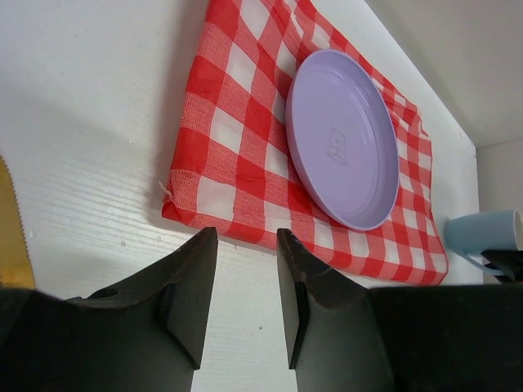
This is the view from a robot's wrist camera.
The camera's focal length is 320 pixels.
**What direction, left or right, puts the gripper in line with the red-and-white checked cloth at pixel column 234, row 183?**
left

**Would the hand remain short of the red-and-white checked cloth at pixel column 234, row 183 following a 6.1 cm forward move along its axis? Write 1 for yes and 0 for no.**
1

